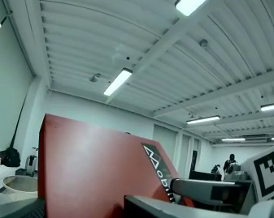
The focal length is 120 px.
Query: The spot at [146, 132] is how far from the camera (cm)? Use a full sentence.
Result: Measured from the camera, the spot at [146, 132] is 475.7 centimetres away.
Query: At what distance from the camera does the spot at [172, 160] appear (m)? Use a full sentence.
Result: From where the picture was taken, the spot at [172, 160] is about 5.372 metres away.
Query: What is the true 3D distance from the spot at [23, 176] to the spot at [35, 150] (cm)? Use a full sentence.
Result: The spot at [23, 176] and the spot at [35, 150] sit about 173.4 centimetres from each other.
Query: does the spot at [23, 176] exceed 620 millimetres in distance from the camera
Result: yes
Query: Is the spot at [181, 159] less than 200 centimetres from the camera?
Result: no
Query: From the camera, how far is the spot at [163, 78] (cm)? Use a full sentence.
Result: The distance from the camera to the spot at [163, 78] is 298.5 centimetres.
